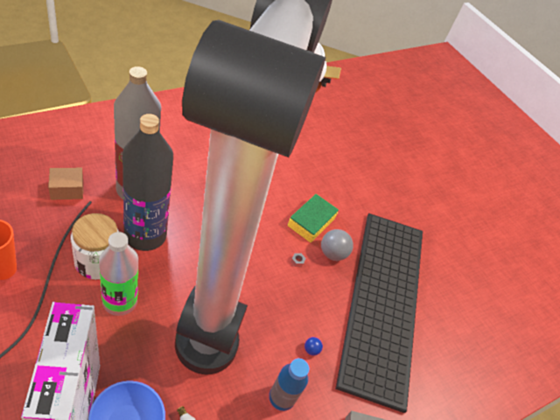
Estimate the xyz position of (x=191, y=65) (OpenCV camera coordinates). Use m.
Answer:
(-0.068, -0.111, 0.411)

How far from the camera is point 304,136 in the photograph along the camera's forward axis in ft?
4.581

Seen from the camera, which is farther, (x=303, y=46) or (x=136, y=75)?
(x=136, y=75)

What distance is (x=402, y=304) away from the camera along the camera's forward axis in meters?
1.113

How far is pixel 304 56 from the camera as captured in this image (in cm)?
42.2

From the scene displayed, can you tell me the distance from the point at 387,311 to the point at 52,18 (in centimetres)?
175.3

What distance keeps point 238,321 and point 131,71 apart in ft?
1.546

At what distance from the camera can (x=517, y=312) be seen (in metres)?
1.181

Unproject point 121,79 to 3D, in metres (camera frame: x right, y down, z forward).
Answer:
(-0.833, -0.687, 2.790)

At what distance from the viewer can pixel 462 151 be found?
4.892ft

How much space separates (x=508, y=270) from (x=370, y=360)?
444 millimetres

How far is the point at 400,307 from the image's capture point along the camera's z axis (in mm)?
1103

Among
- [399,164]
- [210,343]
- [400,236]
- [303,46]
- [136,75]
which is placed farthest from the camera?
[399,164]

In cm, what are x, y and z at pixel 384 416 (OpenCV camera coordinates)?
(18.4, 36.6, 96.8)

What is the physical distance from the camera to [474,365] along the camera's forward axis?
1075 mm

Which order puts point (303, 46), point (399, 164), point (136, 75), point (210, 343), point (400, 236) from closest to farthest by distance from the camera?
point (303, 46)
point (210, 343)
point (136, 75)
point (400, 236)
point (399, 164)

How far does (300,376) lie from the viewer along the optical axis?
842 millimetres

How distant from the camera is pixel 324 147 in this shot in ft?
4.548

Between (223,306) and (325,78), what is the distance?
445 mm

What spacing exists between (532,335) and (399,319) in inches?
11.66

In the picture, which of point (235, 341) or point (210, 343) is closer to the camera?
point (210, 343)

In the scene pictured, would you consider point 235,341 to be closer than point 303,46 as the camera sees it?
No

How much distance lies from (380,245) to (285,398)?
1.432 feet
